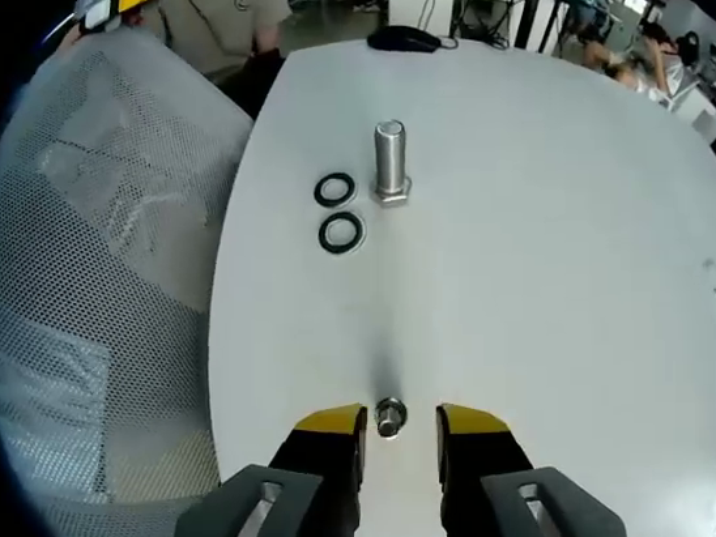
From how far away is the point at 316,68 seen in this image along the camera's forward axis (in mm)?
324

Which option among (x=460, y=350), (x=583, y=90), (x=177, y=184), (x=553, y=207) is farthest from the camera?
(x=583, y=90)

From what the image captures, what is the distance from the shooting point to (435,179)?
0.22 m

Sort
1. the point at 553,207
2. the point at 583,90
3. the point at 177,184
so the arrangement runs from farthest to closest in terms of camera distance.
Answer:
the point at 583,90, the point at 177,184, the point at 553,207

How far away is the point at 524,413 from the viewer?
5.59 inches

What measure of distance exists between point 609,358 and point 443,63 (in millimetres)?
406

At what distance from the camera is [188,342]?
21.2 centimetres

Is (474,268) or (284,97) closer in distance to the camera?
(474,268)

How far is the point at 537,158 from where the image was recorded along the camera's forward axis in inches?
8.53

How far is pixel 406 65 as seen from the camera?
300 millimetres

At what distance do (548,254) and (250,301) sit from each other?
0.770 feet

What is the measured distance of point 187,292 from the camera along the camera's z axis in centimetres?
22.2

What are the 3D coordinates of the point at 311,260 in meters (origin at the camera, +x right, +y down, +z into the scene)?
(-0.034, -0.006, 0.203)

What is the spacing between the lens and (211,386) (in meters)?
0.18

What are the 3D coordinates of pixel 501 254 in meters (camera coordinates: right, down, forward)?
(0.106, -0.012, 0.186)

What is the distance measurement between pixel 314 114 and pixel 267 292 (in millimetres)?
204

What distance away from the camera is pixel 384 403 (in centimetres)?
15.7

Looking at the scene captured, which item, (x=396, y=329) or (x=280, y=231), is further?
(x=280, y=231)

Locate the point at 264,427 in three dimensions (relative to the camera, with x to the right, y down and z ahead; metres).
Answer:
(-0.068, 0.109, 0.162)

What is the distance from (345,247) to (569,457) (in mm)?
236

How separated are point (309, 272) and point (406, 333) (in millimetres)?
82

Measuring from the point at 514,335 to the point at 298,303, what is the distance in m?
0.15

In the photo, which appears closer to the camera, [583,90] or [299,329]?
[299,329]
